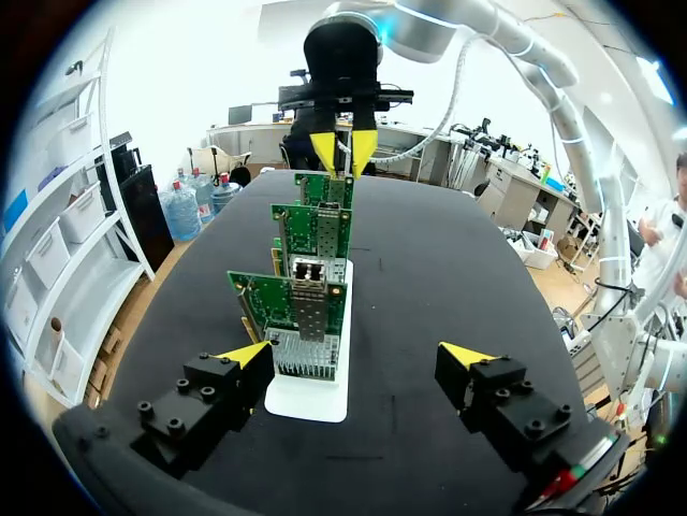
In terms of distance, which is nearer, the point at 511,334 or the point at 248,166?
the point at 511,334

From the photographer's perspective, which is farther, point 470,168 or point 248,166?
point 248,166

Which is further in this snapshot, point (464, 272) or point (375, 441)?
point (464, 272)

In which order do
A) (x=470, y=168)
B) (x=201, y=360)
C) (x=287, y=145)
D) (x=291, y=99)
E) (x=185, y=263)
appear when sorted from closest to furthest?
1. (x=201, y=360)
2. (x=291, y=99)
3. (x=185, y=263)
4. (x=287, y=145)
5. (x=470, y=168)

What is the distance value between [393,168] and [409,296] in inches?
111.92

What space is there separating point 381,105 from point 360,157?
9.4 centimetres

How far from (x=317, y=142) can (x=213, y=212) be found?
1.917 meters

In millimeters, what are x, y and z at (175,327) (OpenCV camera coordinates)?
(-236, 85, 220)

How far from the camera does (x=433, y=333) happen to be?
0.878 ft

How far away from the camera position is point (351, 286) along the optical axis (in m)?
0.315

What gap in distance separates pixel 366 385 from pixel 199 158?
2.254 metres

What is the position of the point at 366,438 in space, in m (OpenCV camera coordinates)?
(0.012, 0.166, 0.167)

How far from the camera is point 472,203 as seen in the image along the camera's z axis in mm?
610

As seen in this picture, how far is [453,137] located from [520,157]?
953 mm

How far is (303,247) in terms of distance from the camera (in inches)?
7.50

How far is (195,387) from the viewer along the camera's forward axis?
0.055m

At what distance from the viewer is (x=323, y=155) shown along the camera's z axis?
0.174m

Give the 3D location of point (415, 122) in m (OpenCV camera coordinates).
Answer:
(0.783, -1.784, 2.388)

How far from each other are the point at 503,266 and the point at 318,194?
0.393 metres

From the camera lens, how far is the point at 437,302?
1.013 ft

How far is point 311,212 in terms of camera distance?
0.170 metres

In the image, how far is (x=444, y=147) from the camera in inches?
95.40

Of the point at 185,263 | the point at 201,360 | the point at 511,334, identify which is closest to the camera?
the point at 201,360
